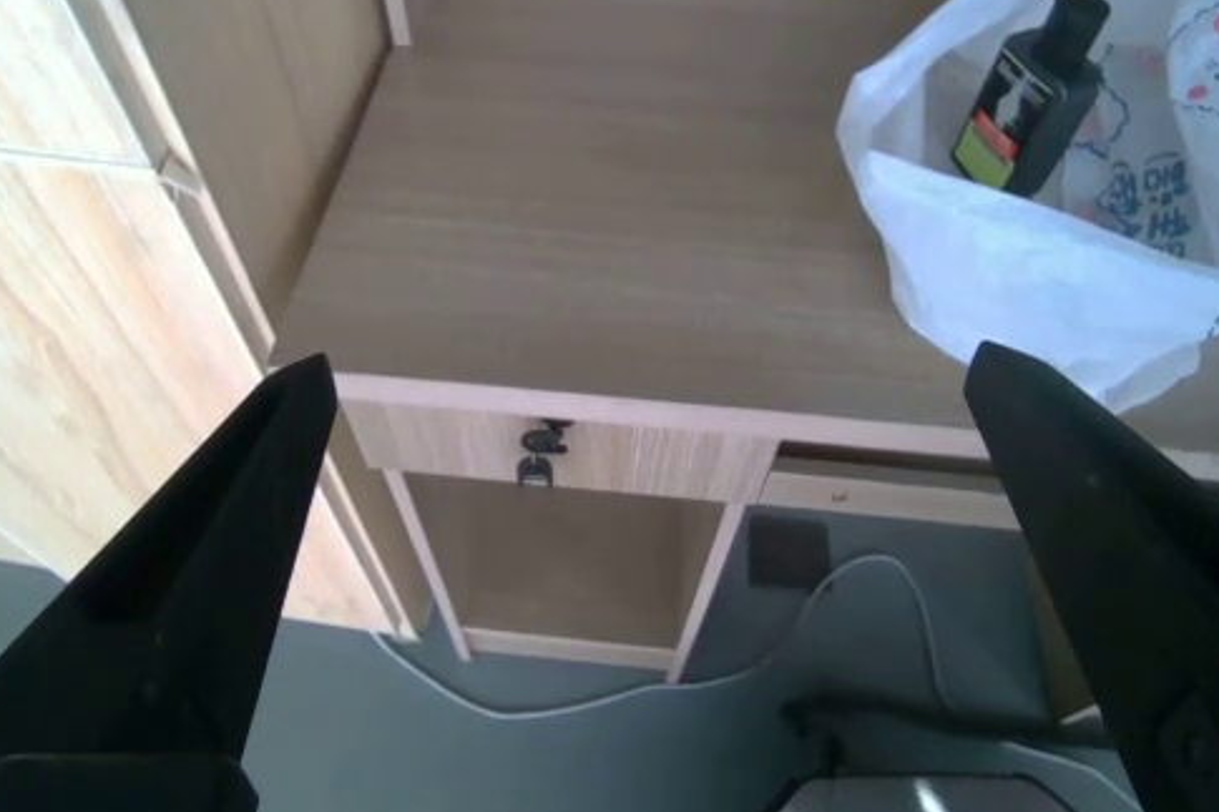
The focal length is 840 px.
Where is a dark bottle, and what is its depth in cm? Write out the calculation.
Location: (1041, 84)
Endpoints: (992, 66), (1084, 112)
Apparent size = sqrt((1084 - 992)**2 + (112 - 66)**2) = 103 px
Actual size ~ 6.4 cm
Depth = focal length * actual size / apparent size = 840 * 6.4 / 103 = 52.2 cm
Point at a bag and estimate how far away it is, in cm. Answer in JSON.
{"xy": [1104, 272], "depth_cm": 42.9}
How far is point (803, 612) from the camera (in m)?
1.151
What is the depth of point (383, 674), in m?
1.111
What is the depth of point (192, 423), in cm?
66.4
